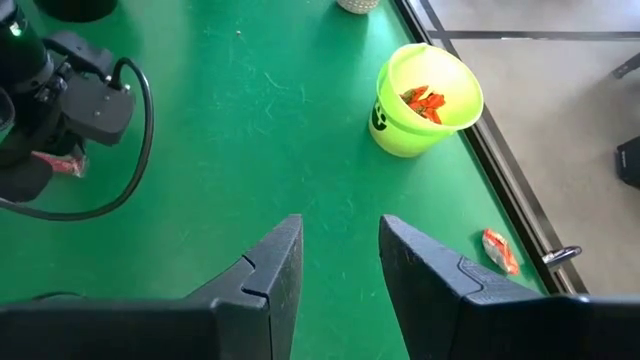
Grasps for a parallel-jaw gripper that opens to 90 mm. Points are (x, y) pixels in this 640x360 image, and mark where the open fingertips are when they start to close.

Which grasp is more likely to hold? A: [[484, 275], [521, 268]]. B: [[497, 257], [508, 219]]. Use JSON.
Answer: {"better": "A", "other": "finger_hits_object"}

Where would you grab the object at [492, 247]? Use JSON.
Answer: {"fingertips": [[482, 226], [506, 280]]}

